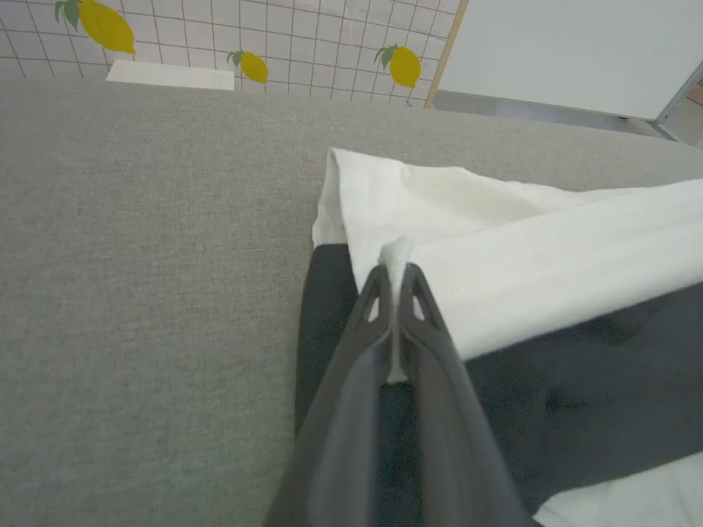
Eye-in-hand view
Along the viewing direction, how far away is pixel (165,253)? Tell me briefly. That's 19.5 centimetres.
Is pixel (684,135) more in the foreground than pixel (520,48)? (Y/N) N
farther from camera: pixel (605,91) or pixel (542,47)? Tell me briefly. It's pixel (605,91).
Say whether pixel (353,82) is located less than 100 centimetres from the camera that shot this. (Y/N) Y
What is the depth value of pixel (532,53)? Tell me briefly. Around 103.1 centimetres.
